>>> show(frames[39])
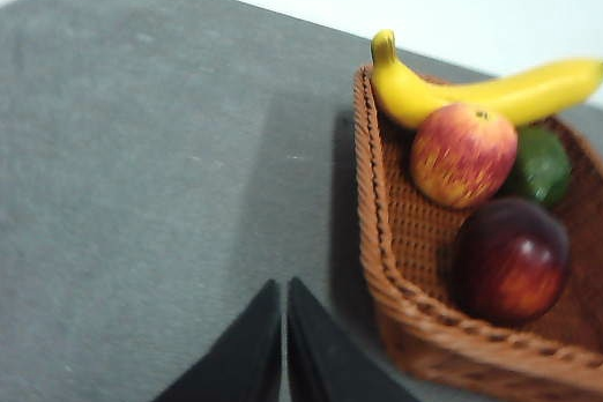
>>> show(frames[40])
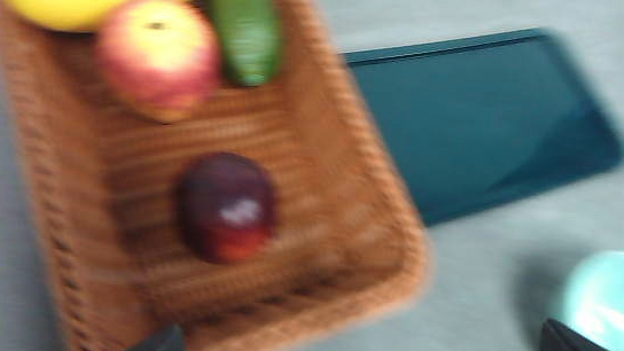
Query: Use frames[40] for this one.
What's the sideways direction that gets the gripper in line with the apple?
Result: Left.
